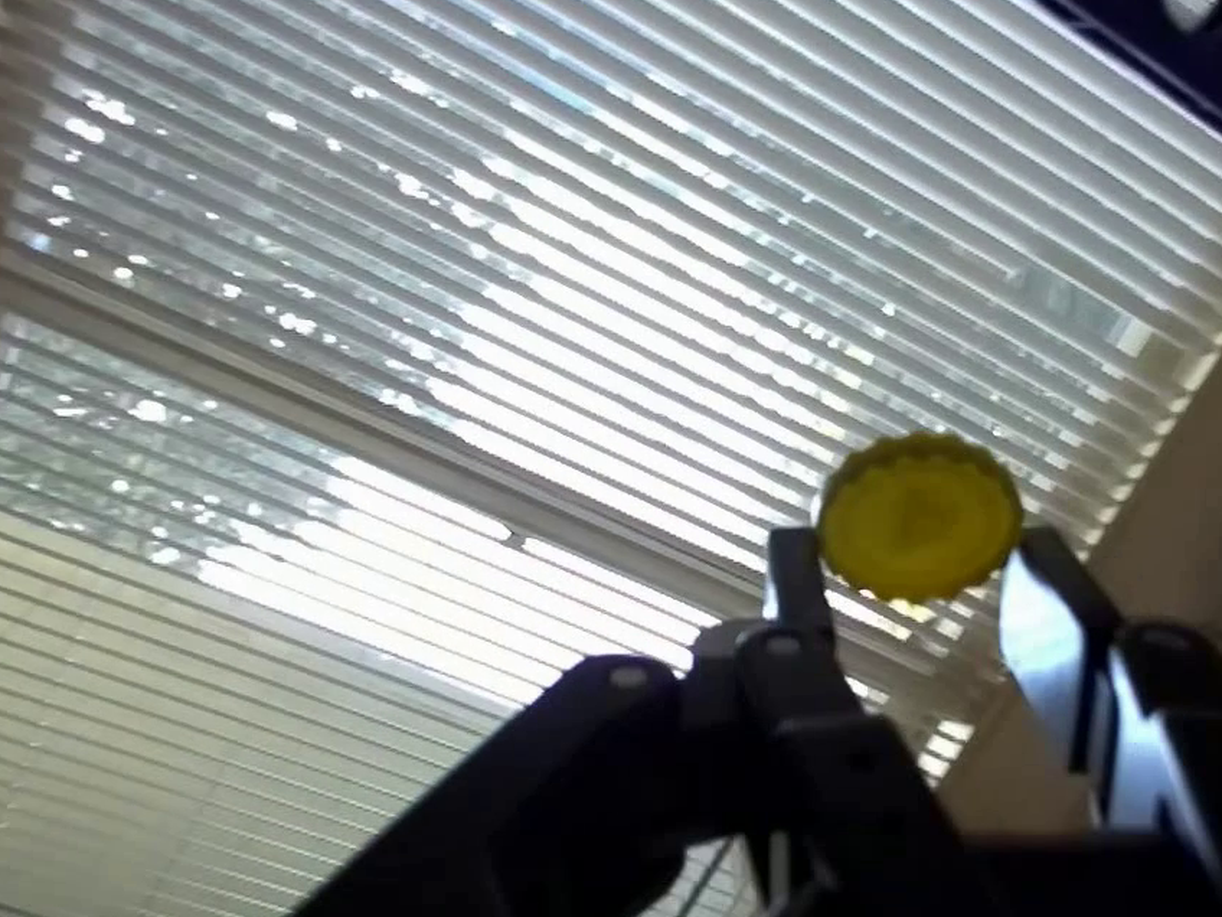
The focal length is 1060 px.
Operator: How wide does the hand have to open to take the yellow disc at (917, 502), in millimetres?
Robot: Somewhere near 31 mm.
